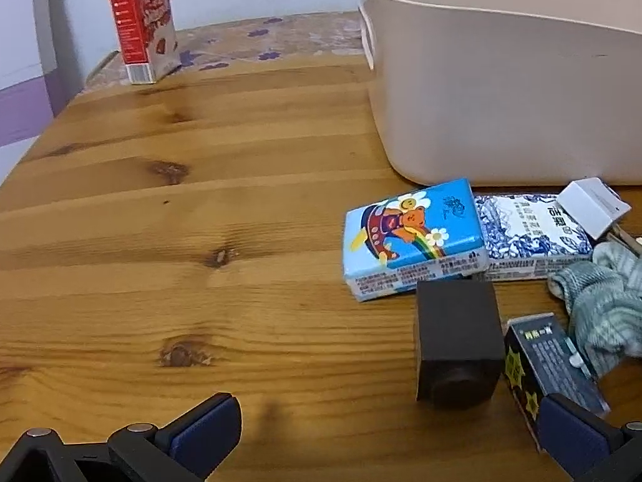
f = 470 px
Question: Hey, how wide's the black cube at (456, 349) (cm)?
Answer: Around 3 cm.

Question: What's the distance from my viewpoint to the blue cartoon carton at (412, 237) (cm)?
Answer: Around 21 cm.

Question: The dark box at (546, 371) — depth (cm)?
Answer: Around 17 cm.

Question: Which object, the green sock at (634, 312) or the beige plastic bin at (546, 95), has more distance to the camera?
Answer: The beige plastic bin.

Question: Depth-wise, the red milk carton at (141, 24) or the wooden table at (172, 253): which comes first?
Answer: The wooden table.

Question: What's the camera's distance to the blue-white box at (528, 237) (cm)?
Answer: Around 22 cm.

